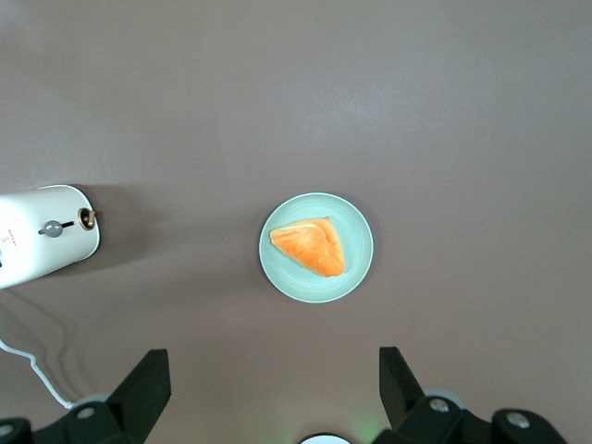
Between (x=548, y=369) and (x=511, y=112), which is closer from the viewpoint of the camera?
(x=511, y=112)

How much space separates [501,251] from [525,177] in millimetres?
139

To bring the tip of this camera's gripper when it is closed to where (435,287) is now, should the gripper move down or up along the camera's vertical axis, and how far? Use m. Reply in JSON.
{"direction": "down", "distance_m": 0.067}

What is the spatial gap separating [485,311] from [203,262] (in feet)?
1.773

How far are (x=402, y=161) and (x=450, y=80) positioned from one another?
0.154 metres

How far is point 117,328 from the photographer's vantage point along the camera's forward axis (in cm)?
68.0

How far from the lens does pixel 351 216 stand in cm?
63.2

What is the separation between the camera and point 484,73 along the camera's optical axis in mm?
596

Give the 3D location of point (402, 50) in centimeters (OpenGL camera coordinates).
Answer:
(17.1, 28.7, -58.9)

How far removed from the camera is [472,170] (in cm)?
62.6

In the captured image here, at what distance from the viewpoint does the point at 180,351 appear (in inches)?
27.08

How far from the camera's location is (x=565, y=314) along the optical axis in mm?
677

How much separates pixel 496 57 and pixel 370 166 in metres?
0.274

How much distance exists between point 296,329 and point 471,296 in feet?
1.105

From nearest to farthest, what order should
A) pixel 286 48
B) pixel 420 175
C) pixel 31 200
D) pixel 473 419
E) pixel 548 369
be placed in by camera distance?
pixel 473 419
pixel 31 200
pixel 286 48
pixel 420 175
pixel 548 369

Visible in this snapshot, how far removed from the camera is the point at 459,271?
2.167 feet

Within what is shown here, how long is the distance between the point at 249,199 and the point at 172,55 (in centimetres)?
27.1

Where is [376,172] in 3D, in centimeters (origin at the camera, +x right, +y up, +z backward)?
(13.5, 8.8, -62.6)

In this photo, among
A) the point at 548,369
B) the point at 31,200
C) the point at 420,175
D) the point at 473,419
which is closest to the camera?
the point at 473,419

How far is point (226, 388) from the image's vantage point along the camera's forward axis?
0.703 metres

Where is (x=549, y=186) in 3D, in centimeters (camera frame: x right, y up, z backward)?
(44.7, 6.5, -63.1)

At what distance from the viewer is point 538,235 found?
2.127 ft

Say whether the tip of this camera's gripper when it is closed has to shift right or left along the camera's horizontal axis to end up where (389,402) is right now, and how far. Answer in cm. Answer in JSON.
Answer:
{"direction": "right", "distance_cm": 4.2}

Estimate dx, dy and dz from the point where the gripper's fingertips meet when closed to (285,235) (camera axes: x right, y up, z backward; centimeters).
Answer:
(-1.5, 3.2, -45.6)

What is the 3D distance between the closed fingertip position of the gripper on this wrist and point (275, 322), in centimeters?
54.1

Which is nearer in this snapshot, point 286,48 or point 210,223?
point 286,48

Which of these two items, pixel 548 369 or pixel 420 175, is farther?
pixel 548 369
